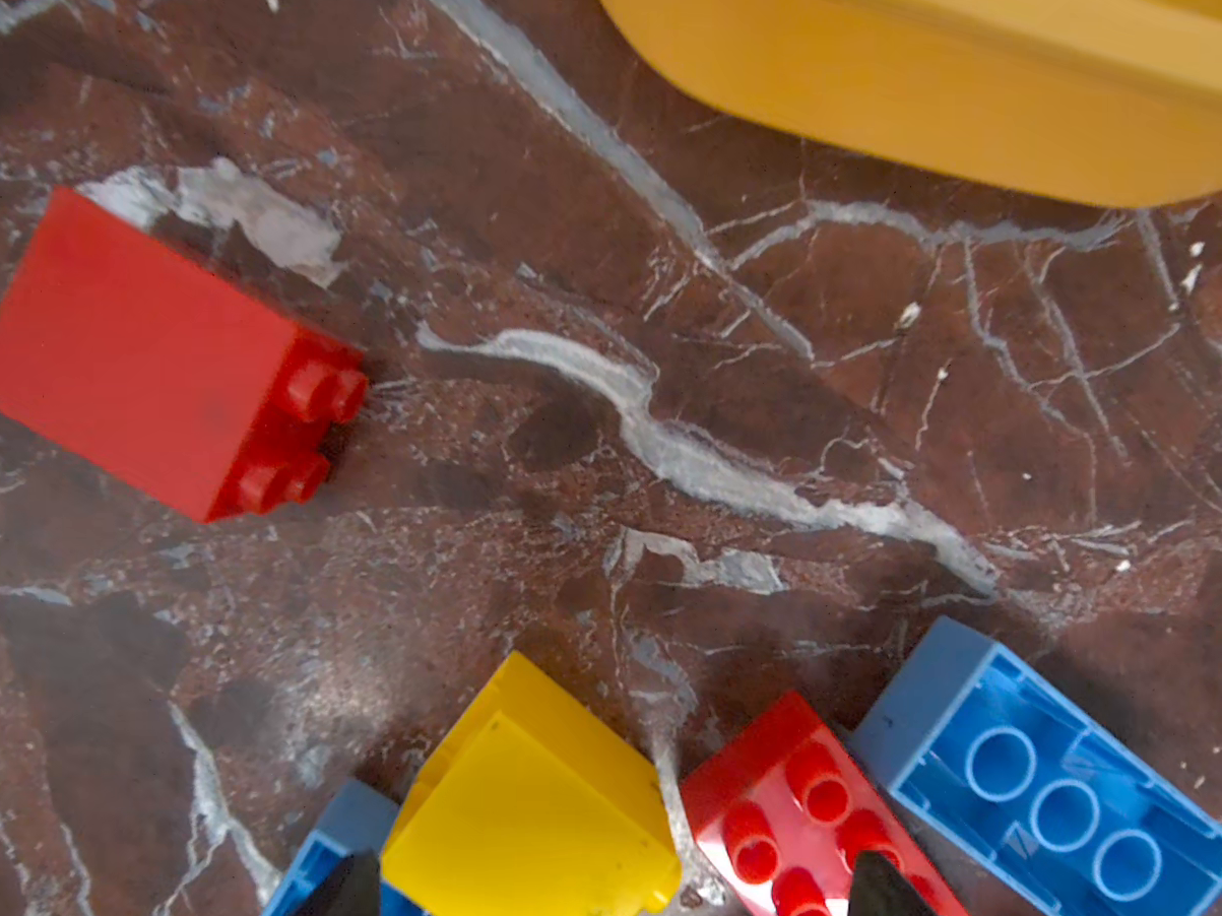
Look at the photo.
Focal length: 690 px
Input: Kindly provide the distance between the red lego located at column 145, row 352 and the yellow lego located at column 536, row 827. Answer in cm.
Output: 9.0 cm
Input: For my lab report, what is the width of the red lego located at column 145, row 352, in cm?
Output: 3.2 cm
